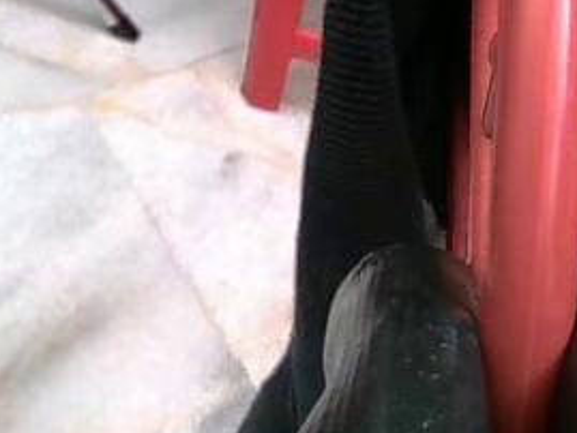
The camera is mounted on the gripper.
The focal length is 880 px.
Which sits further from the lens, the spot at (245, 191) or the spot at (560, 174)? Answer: spot at (245, 191)
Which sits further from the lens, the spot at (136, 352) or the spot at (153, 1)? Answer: spot at (153, 1)
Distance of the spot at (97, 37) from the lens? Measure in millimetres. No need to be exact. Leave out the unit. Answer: 1212
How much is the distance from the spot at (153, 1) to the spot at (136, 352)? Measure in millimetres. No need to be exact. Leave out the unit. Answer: 551
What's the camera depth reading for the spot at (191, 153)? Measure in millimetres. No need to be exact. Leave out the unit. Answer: 1097
